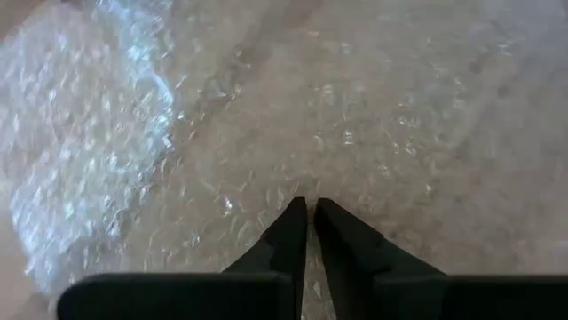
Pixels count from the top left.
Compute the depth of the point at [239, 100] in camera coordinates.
About 12.1 cm.
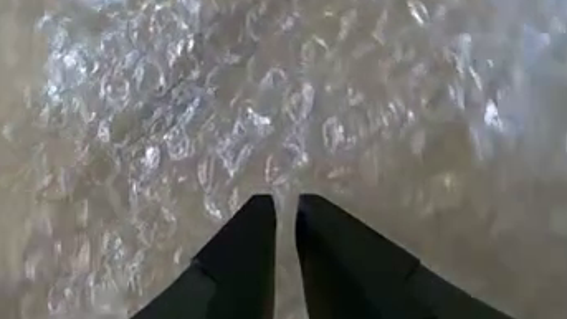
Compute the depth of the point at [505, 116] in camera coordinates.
About 12.0 cm.
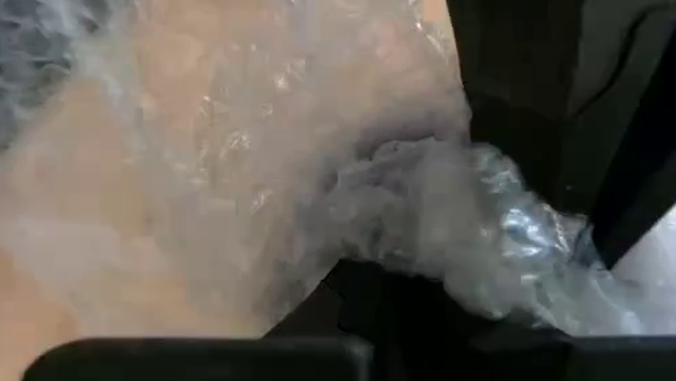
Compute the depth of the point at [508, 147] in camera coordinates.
About 6.8 cm.
